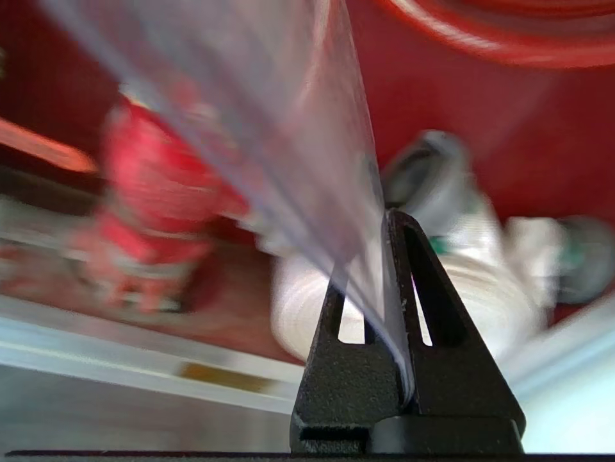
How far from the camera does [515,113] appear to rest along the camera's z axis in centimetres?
39.0

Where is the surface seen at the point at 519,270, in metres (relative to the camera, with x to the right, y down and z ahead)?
(0.216, 0.040, 0.403)

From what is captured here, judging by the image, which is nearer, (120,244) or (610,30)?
(610,30)

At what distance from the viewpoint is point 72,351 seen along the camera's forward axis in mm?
382

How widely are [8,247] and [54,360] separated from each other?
0.356ft

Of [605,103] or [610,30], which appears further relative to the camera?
[605,103]

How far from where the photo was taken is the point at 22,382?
1.361 feet

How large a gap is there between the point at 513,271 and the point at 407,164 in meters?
0.149

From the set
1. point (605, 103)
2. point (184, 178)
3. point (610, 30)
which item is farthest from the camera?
point (605, 103)

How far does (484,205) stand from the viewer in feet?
1.275

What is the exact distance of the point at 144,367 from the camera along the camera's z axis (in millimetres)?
399

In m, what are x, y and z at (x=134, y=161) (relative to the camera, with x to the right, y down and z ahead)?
(-0.117, -0.047, 0.296)

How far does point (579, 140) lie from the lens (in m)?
0.407

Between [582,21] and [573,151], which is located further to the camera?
[573,151]

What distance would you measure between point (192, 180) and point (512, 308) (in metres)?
0.325

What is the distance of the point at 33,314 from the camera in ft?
1.196

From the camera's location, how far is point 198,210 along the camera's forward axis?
0.321m

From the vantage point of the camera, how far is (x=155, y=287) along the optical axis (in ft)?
1.282

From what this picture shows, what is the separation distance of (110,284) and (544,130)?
0.442 metres

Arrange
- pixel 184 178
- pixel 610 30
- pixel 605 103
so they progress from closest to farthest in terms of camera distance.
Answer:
pixel 610 30 < pixel 184 178 < pixel 605 103

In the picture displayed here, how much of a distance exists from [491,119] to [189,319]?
0.360 metres

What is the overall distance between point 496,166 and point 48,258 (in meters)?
0.453

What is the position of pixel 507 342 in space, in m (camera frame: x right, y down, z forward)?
(0.219, 0.122, 0.434)
